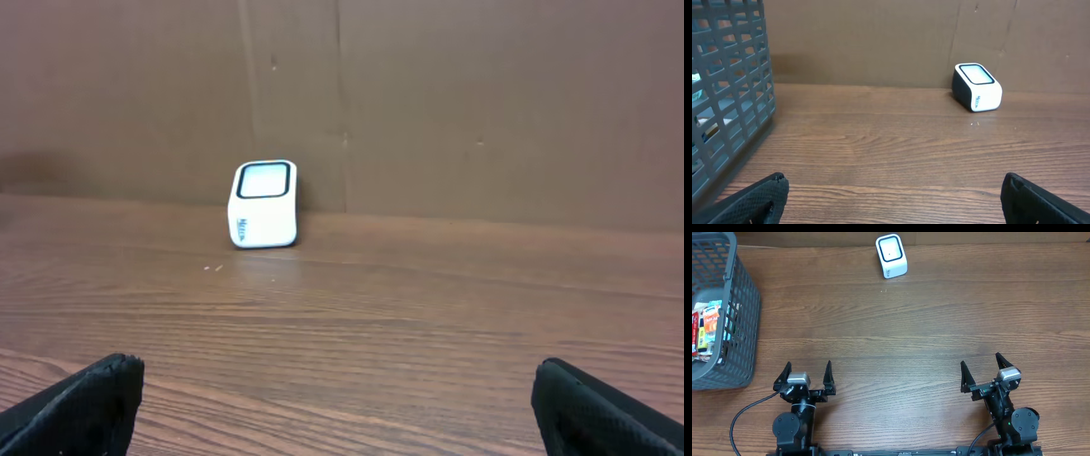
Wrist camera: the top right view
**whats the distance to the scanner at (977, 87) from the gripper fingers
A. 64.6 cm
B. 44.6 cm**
B.

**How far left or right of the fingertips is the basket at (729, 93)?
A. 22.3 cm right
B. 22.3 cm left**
B.

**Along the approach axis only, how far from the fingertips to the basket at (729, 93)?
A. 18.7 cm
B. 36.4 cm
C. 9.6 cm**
A.

